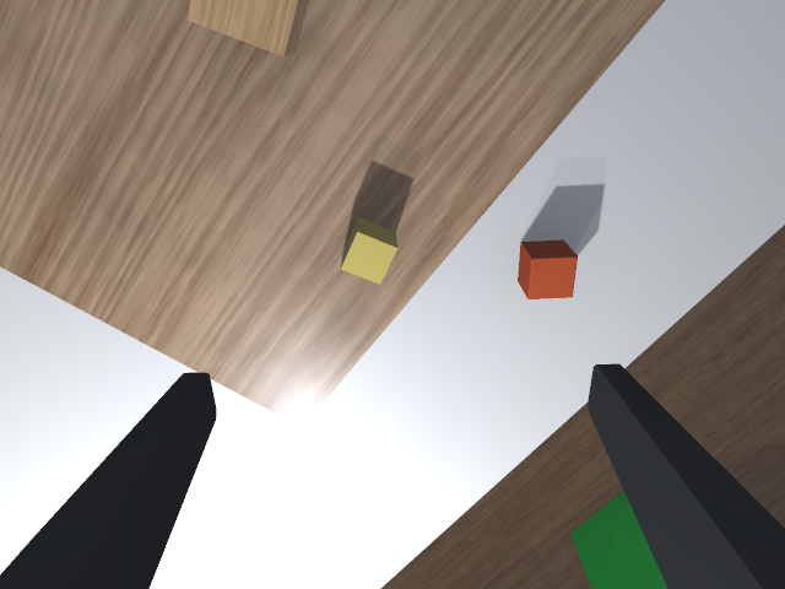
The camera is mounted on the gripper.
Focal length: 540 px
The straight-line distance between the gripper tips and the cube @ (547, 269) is 19.9 centimeters.
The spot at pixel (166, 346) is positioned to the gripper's left.
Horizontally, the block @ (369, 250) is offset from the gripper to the left.
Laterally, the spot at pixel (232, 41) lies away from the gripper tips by 8.7 centimeters left.
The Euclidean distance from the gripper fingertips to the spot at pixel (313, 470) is 30.2 centimeters.
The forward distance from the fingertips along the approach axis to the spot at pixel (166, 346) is 19.3 centimeters.
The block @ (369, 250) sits 31.5 centimeters from the camera.
